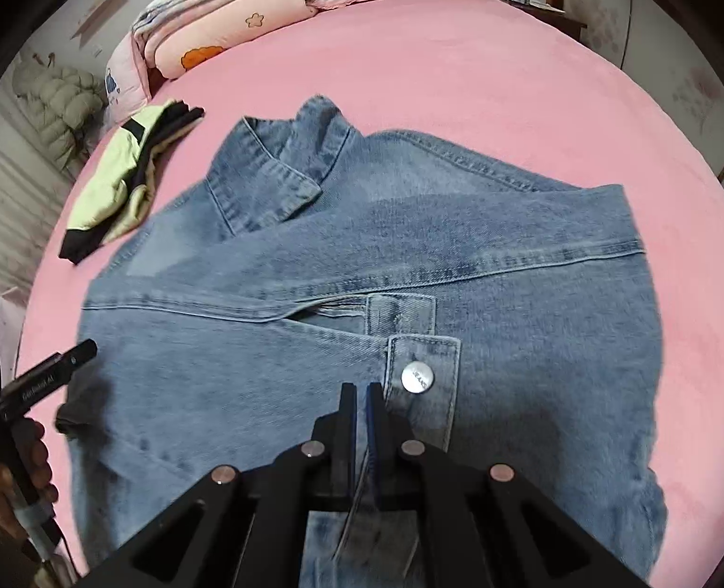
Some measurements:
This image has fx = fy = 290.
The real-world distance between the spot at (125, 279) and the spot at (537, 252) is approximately 37.5 centimeters.
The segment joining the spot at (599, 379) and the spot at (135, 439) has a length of 30.4 centimeters.
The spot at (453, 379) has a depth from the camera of 13.2 centimeters.
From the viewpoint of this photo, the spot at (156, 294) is 21.0 centimeters away.
